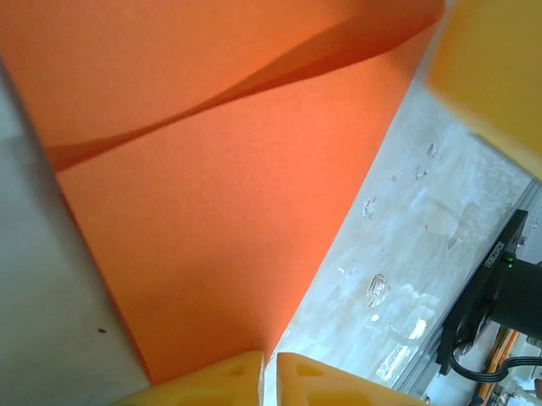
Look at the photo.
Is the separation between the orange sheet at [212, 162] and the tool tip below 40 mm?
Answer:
No
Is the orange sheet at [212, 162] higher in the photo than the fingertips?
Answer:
Yes
